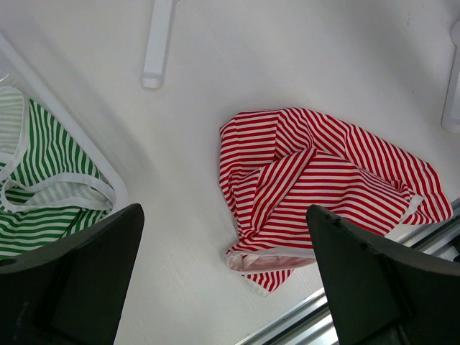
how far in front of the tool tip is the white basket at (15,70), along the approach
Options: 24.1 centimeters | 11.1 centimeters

24.1 centimeters

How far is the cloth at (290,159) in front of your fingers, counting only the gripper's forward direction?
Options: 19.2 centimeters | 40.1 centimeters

19.2 centimeters

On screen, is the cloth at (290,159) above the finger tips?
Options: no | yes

yes

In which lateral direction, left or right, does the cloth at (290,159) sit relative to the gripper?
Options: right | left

right

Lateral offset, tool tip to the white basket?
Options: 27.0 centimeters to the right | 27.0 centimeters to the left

27.0 centimeters to the left

